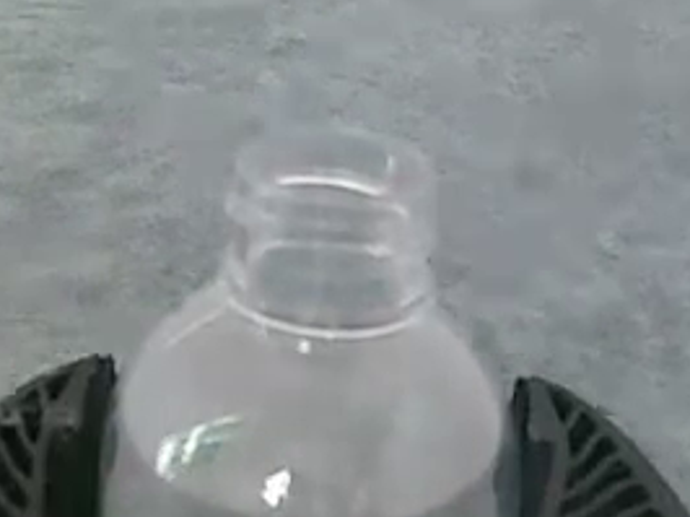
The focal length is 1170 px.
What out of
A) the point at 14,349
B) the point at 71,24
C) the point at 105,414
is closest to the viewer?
the point at 105,414

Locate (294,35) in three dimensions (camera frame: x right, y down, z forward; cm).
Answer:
(-1.8, -7.9, 41.1)

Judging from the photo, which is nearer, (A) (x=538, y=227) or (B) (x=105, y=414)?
(B) (x=105, y=414)

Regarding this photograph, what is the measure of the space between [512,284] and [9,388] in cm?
15.0

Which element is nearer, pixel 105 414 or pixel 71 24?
pixel 105 414

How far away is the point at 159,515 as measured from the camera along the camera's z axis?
126 millimetres

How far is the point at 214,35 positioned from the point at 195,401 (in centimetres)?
30.0

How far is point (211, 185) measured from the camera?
371 mm

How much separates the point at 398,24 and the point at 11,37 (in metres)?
0.138

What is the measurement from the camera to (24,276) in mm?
350

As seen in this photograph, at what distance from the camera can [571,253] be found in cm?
36.1

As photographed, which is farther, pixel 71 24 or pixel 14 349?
pixel 71 24

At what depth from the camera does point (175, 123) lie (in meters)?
0.386

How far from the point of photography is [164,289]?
348 millimetres

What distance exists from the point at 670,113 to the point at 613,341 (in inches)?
3.74

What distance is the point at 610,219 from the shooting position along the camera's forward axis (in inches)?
14.52

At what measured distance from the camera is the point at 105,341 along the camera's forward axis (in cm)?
33.8

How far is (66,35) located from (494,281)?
177mm

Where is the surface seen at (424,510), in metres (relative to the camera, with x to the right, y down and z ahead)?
(0.008, 0.027, 0.127)

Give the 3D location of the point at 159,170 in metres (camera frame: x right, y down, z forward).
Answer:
(-0.060, -0.028, 0.375)

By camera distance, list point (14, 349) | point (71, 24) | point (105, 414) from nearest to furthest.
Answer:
point (105, 414) → point (14, 349) → point (71, 24)

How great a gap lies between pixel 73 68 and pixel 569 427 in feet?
1.013

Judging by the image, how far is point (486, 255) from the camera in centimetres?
35.9
